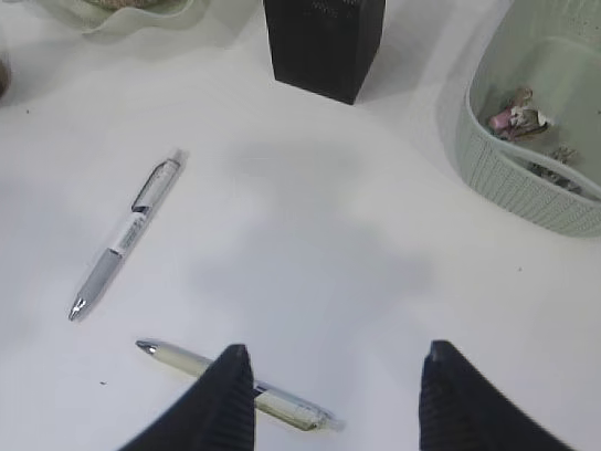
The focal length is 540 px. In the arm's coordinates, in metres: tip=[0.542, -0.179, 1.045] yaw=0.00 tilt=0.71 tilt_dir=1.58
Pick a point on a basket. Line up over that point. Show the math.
Basket: pixel (505, 184)
Where the gripper would land: (331, 387)
Gap right in the image ≈ 0.120 m
Gap up in the image ≈ 0.131 m
Image right, in the arm's axes = (cos(yaw), sin(yaw)) = (cos(0.00), sin(0.00)) = (1.000, 0.000)
Image up, in the arm's axes = (-sin(yaw), cos(yaw)) = (0.000, 1.000)
Move = gap right × image right + gap up × image up = 0.120 × (1.000, 0.000) + 0.131 × (0.000, 1.000) = (0.120, 0.131) m
Target = tip + move = (0.542, -0.179) + (0.120, 0.131) = (0.662, -0.048) m
Length of the move = √(0.120² + 0.131²) = 0.178 m
Lined up already (within 0.02 m)? 0.178 ≥ 0.02, so no
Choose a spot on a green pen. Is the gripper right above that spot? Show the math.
Green pen: pixel (183, 360)
Where the gripper would land: (331, 387)
Gap right in the image ≈ -0.099 m
Gap up in the image ≈ 0.018 m
Image right, in the arm's axes = (cos(yaw), sin(yaw)) = (cos(0.00), sin(0.00)) = (1.000, 0.000)
Image up, in the arm's axes = (-sin(yaw), cos(yaw)) = (0.000, 1.000)
Move = gap right × image right + gap up × image up = -0.099 × (1.000, 0.000) + 0.018 × (0.000, 1.000) = (-0.099, 0.018) m
Target = tip + move = (0.542, -0.179) + (-0.099, 0.018) = (0.443, -0.161) m
Length of the move = √((-0.099)² + 0.018²) = 0.101 m
Lined up (within 0.02 m)? 0.101 ≥ 0.02, so no
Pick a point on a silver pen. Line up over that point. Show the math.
Silver pen: pixel (126, 234)
Where the gripper would land: (331, 387)
Gap right in the image ≈ -0.148 m
Gap up in the image ≈ 0.109 m
Image right, in the arm's axes = (cos(yaw), sin(yaw)) = (cos(0.00), sin(0.00)) = (1.000, 0.000)
Image up, in the arm's axes = (-sin(yaw), cos(yaw)) = (0.000, 1.000)
Move = gap right × image right + gap up × image up = -0.148 × (1.000, 0.000) + 0.109 × (0.000, 1.000) = (-0.148, 0.109) m
Target = tip + move = (0.542, -0.179) + (-0.148, 0.109) = (0.394, -0.070) m
Length of the move = √((-0.148)² + 0.109²) = 0.184 m
Lined up already (within 0.02 m)? 0.184 ≥ 0.02, so no
